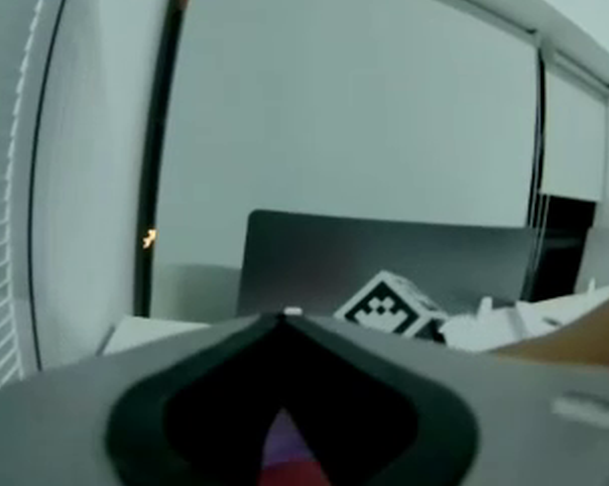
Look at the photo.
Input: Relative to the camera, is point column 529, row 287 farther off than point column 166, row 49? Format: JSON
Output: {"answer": true}
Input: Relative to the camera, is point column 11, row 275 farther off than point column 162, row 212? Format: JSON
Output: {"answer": false}
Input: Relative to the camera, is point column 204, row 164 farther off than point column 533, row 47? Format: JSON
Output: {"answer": false}
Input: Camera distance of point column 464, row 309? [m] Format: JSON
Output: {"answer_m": 0.776}
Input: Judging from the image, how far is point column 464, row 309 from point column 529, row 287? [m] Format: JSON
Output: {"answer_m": 0.649}
